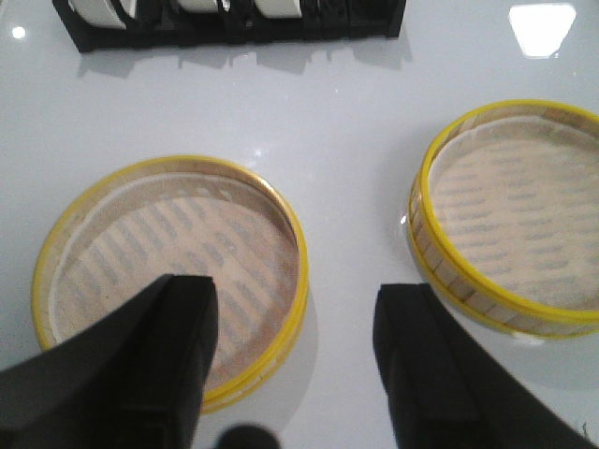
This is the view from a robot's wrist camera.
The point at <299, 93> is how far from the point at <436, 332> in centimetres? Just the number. 47.1
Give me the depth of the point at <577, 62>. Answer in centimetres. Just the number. 55.0
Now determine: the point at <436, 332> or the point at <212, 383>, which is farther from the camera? point at <212, 383>
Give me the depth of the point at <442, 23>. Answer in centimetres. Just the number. 58.6
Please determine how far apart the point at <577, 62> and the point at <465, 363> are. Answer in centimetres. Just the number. 59.0
